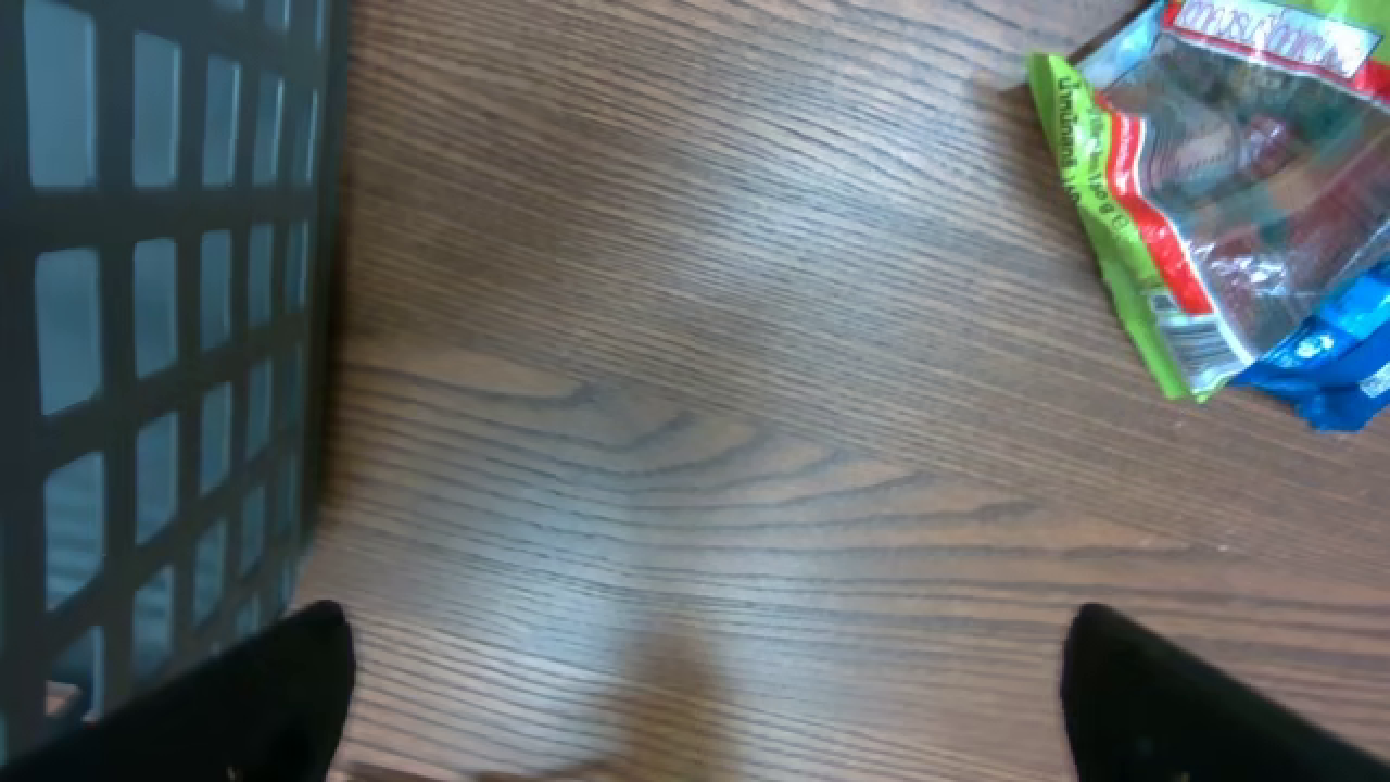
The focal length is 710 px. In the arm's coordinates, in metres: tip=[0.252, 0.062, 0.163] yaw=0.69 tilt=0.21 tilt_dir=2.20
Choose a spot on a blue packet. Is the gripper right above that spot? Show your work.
Blue packet: pixel (1325, 370)
Going straight down, the gripper lands at: (689, 371)
Gap right in the image: about 0.222 m
Gap up in the image: about 0.008 m
Image right, in the arm's axes = (cos(yaw), sin(yaw)) = (cos(0.69), sin(0.69)) = (0.771, 0.637)
Image up, in the arm's axes = (-sin(yaw), cos(yaw)) = (-0.637, 0.771)
Move = gap right * image right + gap up * image up = 0.222 * (0.771, 0.637) + 0.008 * (-0.637, 0.771) = (0.166, 0.148) m
New position = tip + move = (0.252, 0.062) + (0.166, 0.148) = (0.418, 0.210) m
Distance to move = sqrt(0.166^2 + 0.148^2) = 0.222 m
Lined up (within 0.02 m)? 0.222 >= 0.02, so no
